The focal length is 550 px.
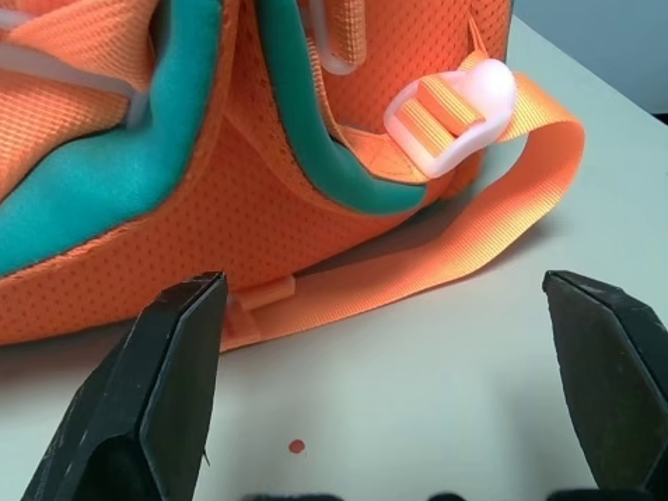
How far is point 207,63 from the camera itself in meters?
0.120

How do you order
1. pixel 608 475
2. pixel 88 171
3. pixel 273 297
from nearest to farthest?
1. pixel 608 475
2. pixel 88 171
3. pixel 273 297

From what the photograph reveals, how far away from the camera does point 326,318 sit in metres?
0.200

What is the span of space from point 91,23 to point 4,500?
125 mm

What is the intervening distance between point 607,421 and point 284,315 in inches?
4.86

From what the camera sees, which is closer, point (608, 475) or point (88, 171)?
point (608, 475)

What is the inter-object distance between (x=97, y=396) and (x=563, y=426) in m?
0.141

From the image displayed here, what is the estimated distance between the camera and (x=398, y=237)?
0.241 meters

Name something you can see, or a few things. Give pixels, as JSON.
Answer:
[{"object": "orange strap", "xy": [462, 223]}]

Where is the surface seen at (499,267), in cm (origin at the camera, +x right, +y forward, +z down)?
(6.8, 22.7, 0.7)

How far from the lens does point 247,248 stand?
0.188 metres

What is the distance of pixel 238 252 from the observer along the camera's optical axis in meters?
0.187

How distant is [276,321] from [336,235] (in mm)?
39

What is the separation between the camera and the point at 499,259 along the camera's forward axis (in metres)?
0.231

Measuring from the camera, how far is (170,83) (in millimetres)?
120

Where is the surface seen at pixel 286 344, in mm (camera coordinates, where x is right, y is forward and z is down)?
(-16, 189, 32)

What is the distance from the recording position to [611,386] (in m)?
0.096
